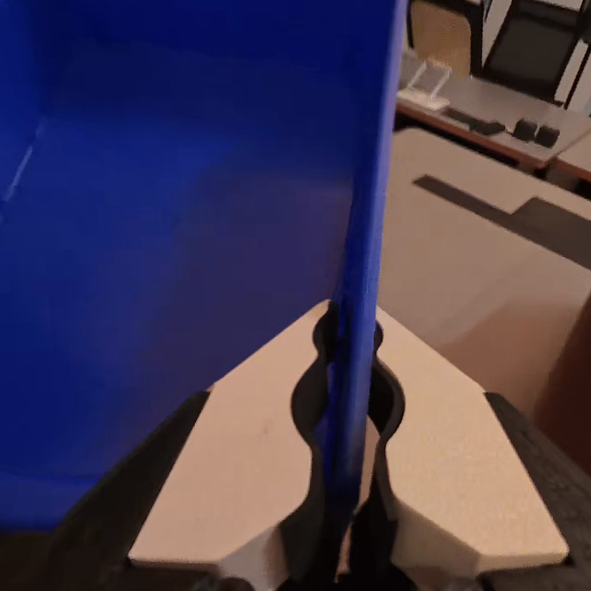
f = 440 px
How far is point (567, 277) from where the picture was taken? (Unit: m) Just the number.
0.508

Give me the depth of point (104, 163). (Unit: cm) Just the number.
27.3

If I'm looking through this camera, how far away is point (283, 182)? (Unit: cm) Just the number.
26.1

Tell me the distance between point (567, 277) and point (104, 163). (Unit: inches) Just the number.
19.6

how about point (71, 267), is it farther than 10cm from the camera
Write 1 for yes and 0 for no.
1

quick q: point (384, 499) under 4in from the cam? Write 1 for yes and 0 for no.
1

